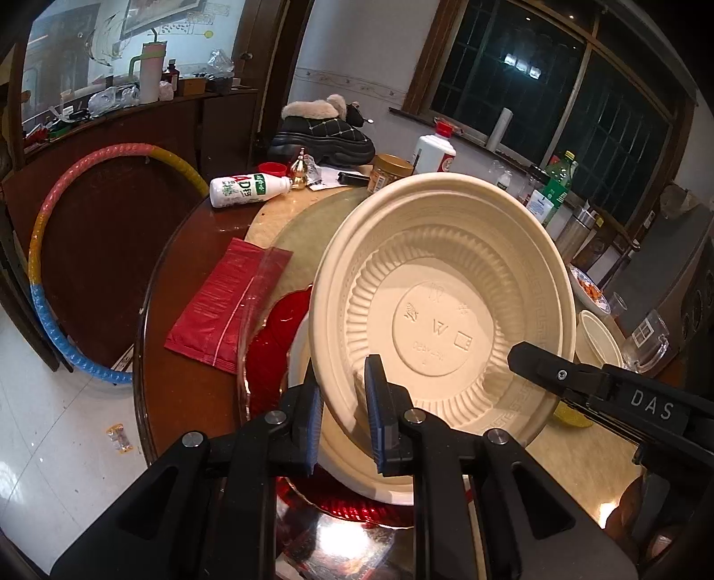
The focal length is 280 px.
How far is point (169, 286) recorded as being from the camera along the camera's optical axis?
0.278 meters

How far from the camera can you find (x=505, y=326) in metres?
0.153

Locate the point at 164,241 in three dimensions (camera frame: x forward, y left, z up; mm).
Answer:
(984, 766, 220)

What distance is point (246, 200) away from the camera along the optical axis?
41.5cm

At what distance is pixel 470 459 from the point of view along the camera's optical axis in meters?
0.064

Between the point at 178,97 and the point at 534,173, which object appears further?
the point at 178,97

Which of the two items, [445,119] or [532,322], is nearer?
[532,322]

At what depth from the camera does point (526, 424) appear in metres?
0.114

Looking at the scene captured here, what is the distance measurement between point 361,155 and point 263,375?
602 mm

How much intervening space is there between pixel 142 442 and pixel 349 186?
0.577 metres

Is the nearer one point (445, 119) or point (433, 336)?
point (433, 336)

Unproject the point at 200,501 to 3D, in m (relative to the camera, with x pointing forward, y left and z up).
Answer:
(0.048, 0.037, -0.053)

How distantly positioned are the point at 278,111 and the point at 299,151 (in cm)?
126.0

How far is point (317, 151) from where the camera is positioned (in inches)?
21.76

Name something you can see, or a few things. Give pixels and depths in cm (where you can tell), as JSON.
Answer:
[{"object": "fallen milk bottle", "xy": [246, 190], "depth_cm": 40.2}, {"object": "cream disposable bowl", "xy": [442, 304], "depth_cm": 15.4}, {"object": "hoop", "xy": [35, 251]}, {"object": "red packet", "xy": [223, 304], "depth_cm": 26.6}, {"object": "red scalloped plate", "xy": [268, 348], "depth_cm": 17.8}]

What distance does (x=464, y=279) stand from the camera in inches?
6.26

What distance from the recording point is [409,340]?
14.7 cm

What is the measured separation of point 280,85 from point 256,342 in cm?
171.1
